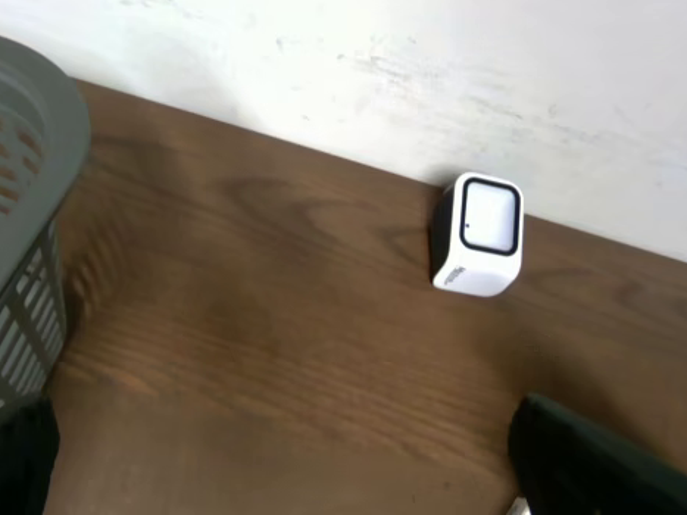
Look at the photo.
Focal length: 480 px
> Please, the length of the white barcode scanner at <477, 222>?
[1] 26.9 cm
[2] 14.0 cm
[2] 14.0 cm
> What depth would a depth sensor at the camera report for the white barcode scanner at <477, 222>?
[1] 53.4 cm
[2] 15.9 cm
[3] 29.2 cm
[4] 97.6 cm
[1] 53.4 cm
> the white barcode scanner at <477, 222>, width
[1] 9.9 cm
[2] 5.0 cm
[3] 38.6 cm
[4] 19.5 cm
[1] 9.9 cm
